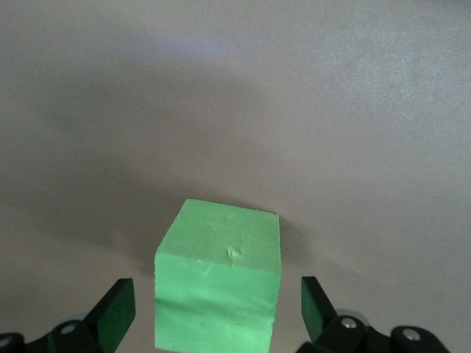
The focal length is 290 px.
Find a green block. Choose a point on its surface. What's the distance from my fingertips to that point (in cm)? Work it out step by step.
Where the fingertips would meet: at (218, 281), depth ≈ 16.4 cm
Green block: at (218, 262), depth ≈ 12.5 cm
Ahead = object depth - fingertip depth = 12.5 - 16.4 = -3.9 cm
Right of the fingertips ≈ 0.2 cm
Down from the fingertips ≈ -2.2 cm
Total distance = sqrt(ahead^2 + right^2 + down^2) = sqrt((-3.9)^2 + 0.2^2 + (-2.2)^2) = 4.5 cm
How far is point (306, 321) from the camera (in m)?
0.139
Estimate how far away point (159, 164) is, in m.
0.175
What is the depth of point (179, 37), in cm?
15.1
